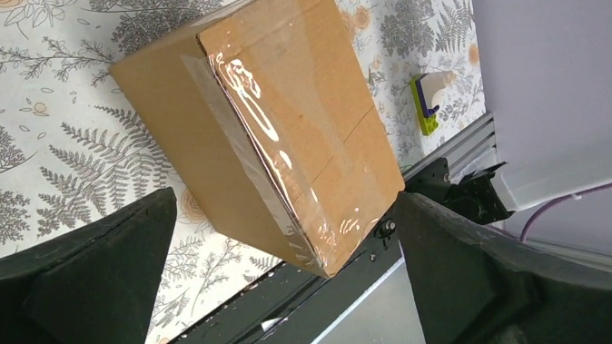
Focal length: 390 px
Along the approach vector, what's the offset from the TCP to the box seen at (246, 89)?
(A) 17 cm
(B) 9 cm
(C) 31 cm
(B)
Do we move right or left to line up with the box seen at (246, 89)?
(A) right
(B) left
(B)
